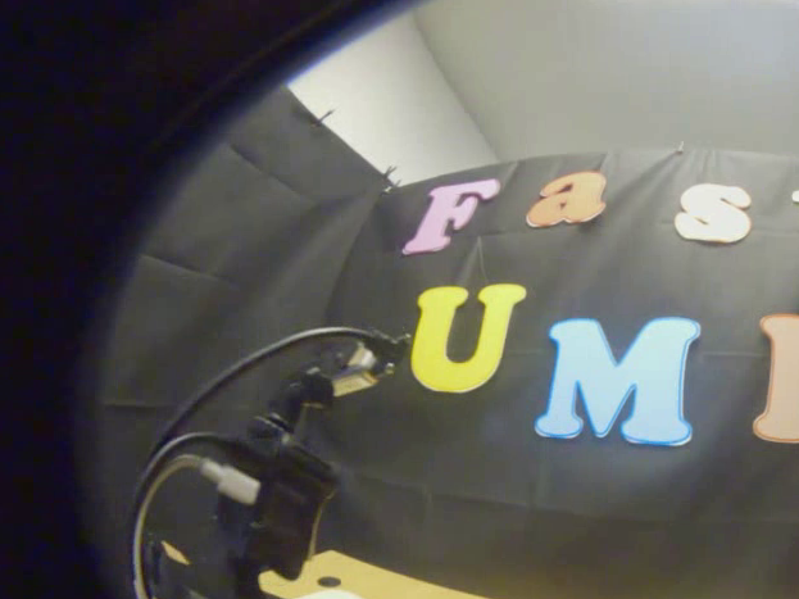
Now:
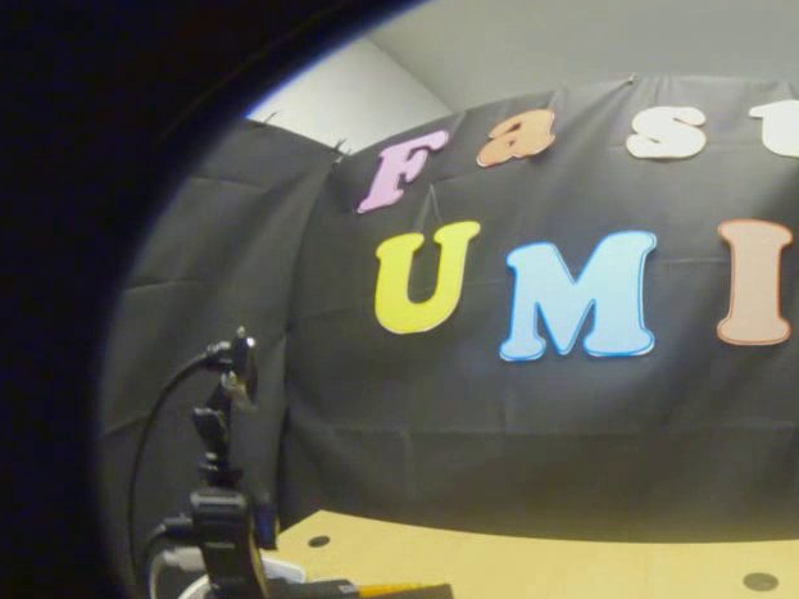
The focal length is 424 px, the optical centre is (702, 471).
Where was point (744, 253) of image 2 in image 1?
[783, 349]
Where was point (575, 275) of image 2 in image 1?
[617, 357]
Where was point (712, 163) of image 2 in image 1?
[755, 250]
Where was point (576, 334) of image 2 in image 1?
[614, 417]
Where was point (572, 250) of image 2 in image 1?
[616, 331]
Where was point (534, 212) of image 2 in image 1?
[580, 284]
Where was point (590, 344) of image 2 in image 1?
[628, 429]
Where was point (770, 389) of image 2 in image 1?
[798, 485]
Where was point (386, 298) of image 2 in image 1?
[424, 351]
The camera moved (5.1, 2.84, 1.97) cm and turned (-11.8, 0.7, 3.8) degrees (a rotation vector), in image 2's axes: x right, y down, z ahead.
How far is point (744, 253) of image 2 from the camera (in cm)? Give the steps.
In image 1: (783, 349)
Lens distortion: too large to triangulate
Depth by eye ≈ 77.5 cm
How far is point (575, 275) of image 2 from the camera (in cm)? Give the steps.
In image 1: (617, 357)
Lens distortion: too large to triangulate
Depth by eye ≈ 76.5 cm
